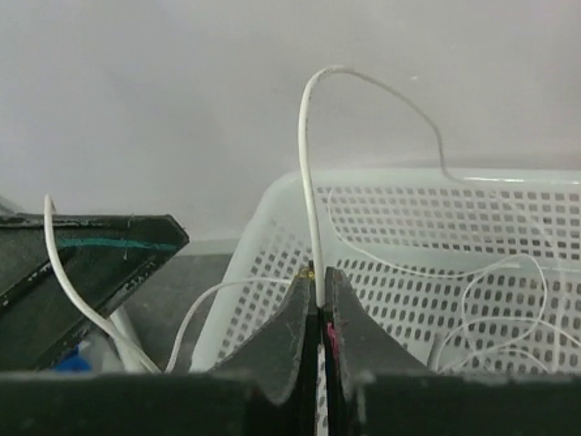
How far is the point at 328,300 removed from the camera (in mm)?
115

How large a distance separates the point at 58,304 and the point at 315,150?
1.120ft

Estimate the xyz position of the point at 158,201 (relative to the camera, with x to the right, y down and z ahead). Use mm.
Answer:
(-160, -20, 638)

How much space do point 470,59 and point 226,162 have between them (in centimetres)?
27.0

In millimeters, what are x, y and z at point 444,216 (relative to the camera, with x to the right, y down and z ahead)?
(140, -2, 455)

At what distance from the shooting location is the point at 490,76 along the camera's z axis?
0.357 m

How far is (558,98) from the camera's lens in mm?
359

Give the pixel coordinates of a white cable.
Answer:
(303, 157)

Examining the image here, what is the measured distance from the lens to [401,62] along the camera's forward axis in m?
0.367

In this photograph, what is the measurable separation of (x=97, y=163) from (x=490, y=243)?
431 millimetres

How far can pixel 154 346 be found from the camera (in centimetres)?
62.2

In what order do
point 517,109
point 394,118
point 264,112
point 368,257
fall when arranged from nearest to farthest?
point 517,109, point 394,118, point 264,112, point 368,257

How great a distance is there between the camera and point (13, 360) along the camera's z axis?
163mm

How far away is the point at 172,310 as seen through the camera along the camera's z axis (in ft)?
2.107

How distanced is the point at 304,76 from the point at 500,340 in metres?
0.277

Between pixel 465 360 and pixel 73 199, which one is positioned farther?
pixel 73 199

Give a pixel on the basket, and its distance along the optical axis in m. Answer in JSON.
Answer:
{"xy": [503, 189], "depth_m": 0.403}

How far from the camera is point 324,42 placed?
1.208ft

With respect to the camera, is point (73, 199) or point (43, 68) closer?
point (43, 68)
